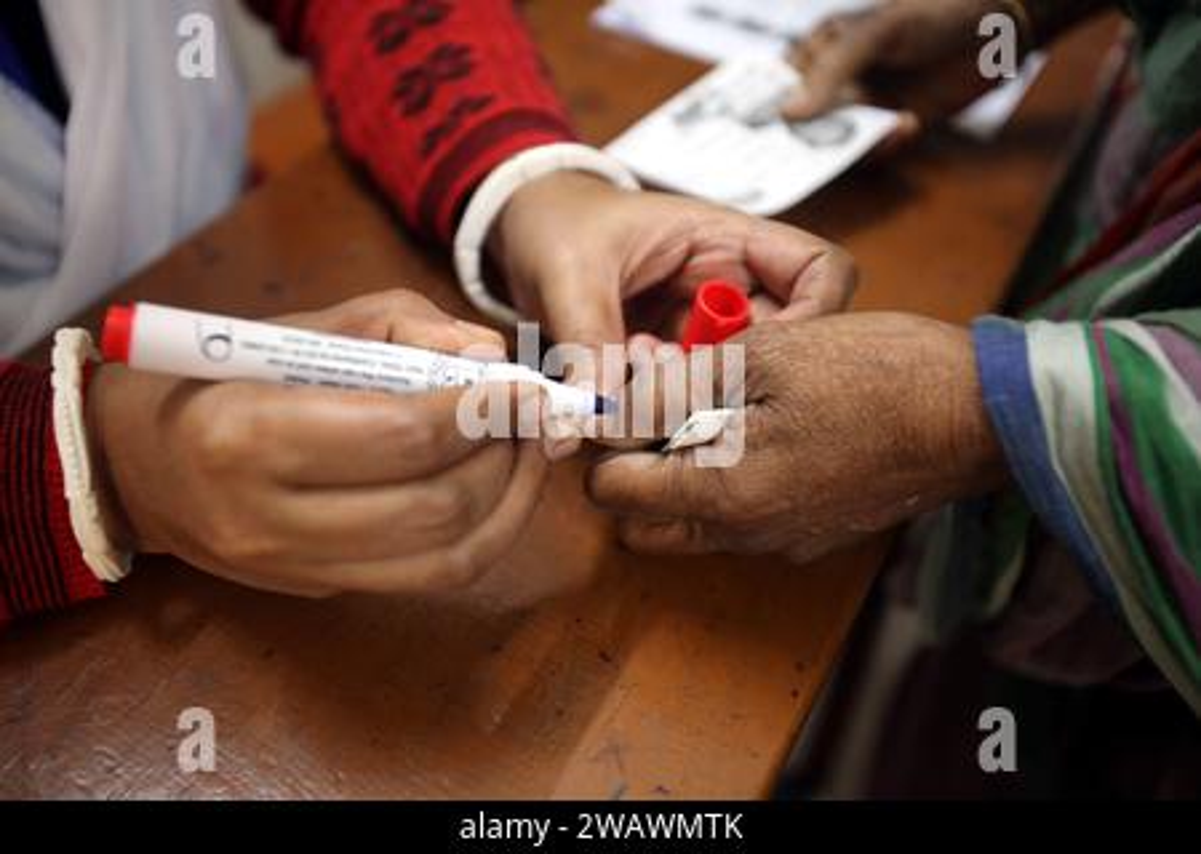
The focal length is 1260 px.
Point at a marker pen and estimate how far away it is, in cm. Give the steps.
Location: (305, 356)
Opposite edges: (102, 334), (609, 404)
Apparent size = √((609 - 102)² + (404 - 334)²) = 512 px
Physical size ≈ 11.7 cm
Depth = focal length × physical size / apparent size = 1260 × 11.7 / 512 = 28.8 cm
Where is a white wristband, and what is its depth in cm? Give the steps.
Location: (81, 457)
Opposite edges: (60, 329), (102, 580)
Apparent size = √((102 - 60)² + (580 - 329)²) = 254 px
Physical size ≈ 6.4 cm
Depth = focal length × physical size / apparent size = 1260 × 6.4 / 254 = 31.7 cm
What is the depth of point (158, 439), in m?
0.307
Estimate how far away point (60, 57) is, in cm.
40.0
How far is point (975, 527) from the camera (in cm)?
44.9
